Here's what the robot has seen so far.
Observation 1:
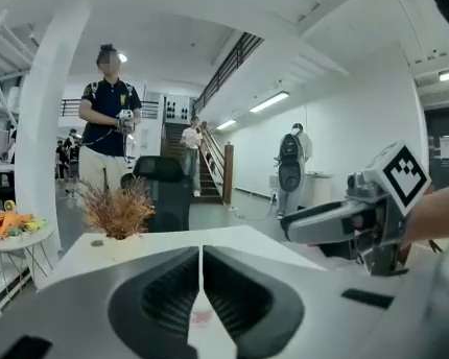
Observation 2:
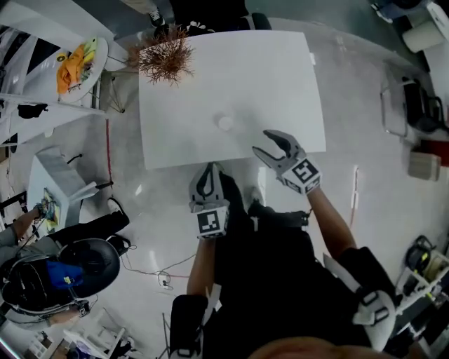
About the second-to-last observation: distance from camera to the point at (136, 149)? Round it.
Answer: Depth: 5.0 m.
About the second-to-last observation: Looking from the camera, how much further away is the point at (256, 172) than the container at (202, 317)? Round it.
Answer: Roughly 4.0 m farther from the camera.
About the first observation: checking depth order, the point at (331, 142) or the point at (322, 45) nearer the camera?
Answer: The point at (322, 45) is in front.
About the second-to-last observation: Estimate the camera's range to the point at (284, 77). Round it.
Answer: Looks like 2.5 m.
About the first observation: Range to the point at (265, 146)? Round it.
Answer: That's 3.9 m.
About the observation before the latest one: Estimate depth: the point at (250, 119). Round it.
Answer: 4.4 m.
